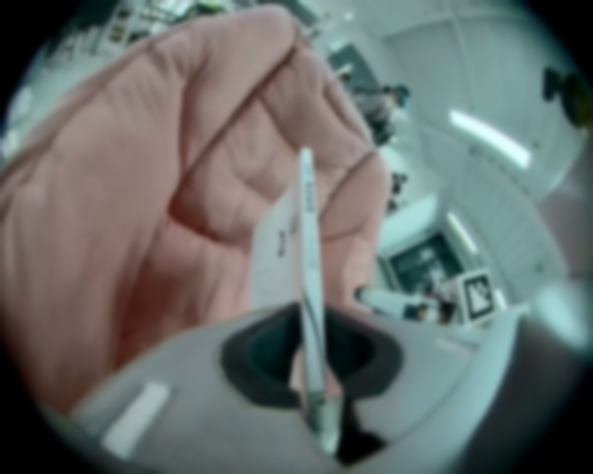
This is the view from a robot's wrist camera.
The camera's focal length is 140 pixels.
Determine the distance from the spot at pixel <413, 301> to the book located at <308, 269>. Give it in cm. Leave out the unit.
13.7
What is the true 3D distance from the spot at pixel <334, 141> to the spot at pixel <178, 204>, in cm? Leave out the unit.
37.5
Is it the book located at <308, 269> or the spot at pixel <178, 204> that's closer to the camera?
book located at <308, 269>
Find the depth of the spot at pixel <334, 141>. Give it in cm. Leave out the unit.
31.2
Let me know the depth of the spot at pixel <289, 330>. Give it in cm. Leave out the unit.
7.2
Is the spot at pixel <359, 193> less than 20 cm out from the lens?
No.
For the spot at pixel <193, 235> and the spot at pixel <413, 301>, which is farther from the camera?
spot at pixel <193, 235>
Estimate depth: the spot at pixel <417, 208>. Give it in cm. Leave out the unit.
287.3
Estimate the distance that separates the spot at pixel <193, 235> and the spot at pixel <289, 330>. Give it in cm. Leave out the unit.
27.4
